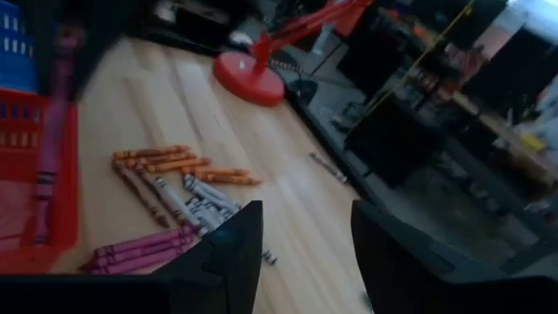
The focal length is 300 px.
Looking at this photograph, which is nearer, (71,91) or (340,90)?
(71,91)

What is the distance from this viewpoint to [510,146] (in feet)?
6.964

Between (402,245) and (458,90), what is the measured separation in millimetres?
2780

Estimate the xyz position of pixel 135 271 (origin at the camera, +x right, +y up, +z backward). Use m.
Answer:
(-0.116, -0.092, -0.241)

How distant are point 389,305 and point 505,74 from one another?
2.752 m

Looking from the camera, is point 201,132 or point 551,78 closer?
point 201,132

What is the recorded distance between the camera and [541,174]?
2050 mm

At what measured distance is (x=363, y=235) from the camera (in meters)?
0.093

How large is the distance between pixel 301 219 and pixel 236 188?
0.092 meters

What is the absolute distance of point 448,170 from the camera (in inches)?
112.96

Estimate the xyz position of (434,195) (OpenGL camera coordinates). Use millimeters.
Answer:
(1407, -345, -2710)

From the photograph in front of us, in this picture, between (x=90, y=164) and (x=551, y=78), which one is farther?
(x=551, y=78)

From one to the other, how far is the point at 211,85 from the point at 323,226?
307 millimetres

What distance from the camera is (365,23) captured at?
13.578ft

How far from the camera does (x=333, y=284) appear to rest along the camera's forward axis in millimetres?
332

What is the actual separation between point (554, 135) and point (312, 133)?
2.365 m

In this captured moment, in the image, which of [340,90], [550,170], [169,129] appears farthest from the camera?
[340,90]

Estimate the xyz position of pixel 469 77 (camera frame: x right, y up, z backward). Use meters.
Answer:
(1.498, 0.622, -2.365)

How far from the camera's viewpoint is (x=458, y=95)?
91.30 inches

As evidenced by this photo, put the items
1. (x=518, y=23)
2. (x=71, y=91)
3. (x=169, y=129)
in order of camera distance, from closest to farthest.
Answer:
(x=71, y=91)
(x=169, y=129)
(x=518, y=23)

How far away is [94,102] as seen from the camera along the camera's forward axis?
0.358 metres

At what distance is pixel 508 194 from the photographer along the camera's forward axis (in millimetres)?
2060

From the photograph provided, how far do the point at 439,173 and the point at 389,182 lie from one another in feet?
2.722
